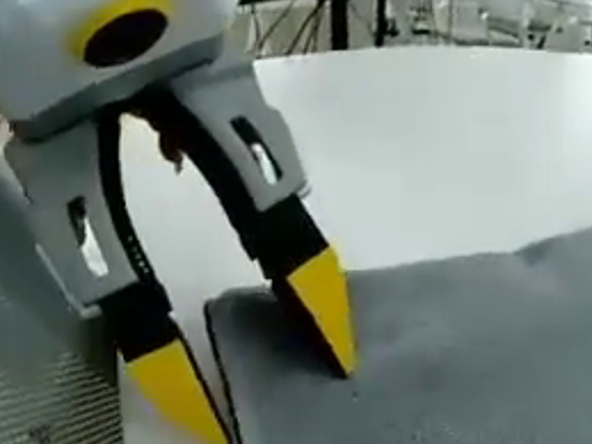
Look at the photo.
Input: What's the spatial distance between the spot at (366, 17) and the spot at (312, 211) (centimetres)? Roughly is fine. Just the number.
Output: 221
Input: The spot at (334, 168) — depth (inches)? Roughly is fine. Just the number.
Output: 14
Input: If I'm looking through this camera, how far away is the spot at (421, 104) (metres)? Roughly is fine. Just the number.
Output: 0.49
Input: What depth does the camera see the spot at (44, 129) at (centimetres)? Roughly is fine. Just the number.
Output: 14
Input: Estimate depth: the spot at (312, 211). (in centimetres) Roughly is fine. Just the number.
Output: 31
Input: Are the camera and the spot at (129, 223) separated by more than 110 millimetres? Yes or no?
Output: yes
